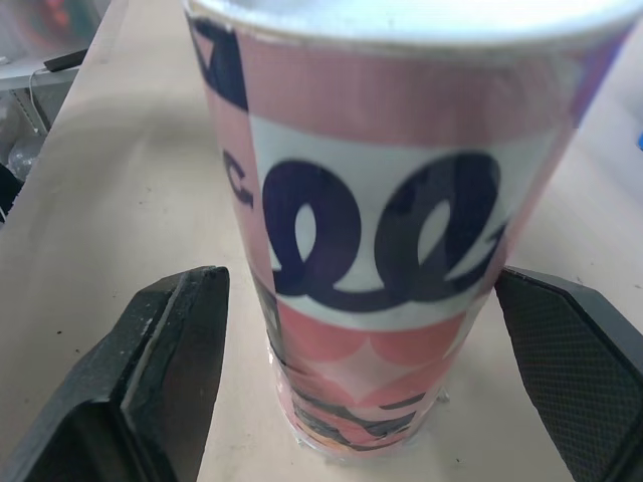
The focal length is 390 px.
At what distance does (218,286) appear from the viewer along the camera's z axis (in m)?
0.085

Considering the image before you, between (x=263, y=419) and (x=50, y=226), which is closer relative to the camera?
(x=263, y=419)

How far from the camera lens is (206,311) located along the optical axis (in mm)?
77

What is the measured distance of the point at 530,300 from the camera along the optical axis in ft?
0.266

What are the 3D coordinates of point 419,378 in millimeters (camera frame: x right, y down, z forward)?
(21, 30, 87)

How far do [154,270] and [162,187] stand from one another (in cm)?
6.8

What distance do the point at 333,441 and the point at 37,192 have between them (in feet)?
0.781

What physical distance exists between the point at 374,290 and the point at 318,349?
0.021m

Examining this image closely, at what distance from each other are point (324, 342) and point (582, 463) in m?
0.049

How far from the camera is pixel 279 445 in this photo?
13.1 cm

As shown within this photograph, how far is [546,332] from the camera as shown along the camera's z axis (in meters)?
0.077

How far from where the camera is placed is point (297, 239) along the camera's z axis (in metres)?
0.063

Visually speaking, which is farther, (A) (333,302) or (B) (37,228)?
(B) (37,228)

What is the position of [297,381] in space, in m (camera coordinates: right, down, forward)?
(-0.006, 0.033, 0.092)

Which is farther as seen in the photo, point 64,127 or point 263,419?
point 64,127

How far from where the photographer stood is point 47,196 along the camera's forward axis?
0.778 ft

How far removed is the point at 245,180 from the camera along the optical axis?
63mm

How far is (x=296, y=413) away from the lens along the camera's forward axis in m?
0.112

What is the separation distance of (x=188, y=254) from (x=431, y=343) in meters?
0.154

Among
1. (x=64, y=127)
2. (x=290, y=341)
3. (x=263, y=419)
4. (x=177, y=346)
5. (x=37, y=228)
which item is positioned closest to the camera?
(x=177, y=346)

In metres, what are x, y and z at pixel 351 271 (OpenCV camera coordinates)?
(0.004, 0.005, 0.063)

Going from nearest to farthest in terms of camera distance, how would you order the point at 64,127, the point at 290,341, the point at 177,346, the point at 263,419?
the point at 177,346, the point at 290,341, the point at 263,419, the point at 64,127

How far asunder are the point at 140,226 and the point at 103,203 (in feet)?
0.116
